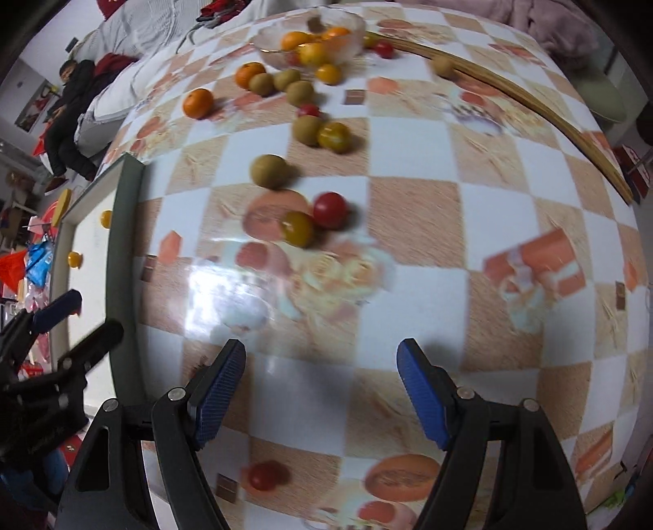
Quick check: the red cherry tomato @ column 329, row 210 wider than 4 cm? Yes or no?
no
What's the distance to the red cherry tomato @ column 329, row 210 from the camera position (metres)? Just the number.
0.144
